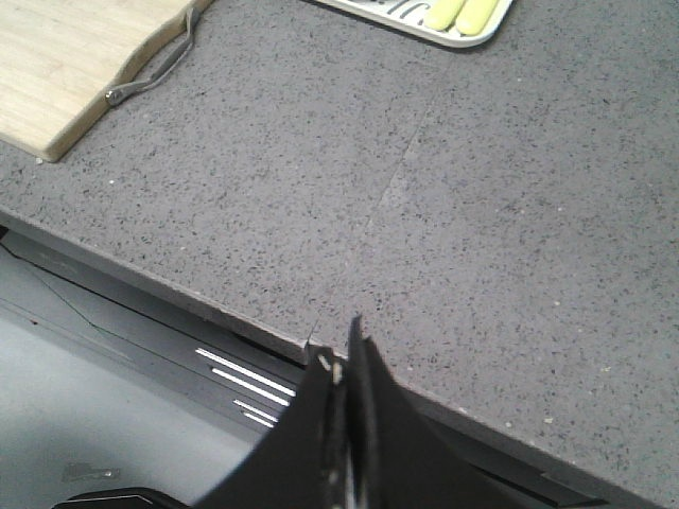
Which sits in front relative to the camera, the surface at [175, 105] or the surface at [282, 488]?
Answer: When the surface at [175, 105] and the surface at [282, 488] are compared by distance to the camera, the closer is the surface at [282, 488].
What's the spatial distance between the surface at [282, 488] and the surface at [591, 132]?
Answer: From the surface at [282, 488] to the surface at [591, 132] it is 40.0cm.
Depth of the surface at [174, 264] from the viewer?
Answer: The surface at [174, 264] has a depth from the camera of 33.7cm.
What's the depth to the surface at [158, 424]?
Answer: In this image, the depth of the surface at [158, 424] is roughly 110.1cm.
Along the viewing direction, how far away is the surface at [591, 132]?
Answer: The surface at [591, 132] is at a depth of 39.4cm.
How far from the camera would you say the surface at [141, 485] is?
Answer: Relative to the camera, the surface at [141, 485] sits at a depth of 104.8cm.
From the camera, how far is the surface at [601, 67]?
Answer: Measured from the camera, the surface at [601, 67] is 42.8cm away.
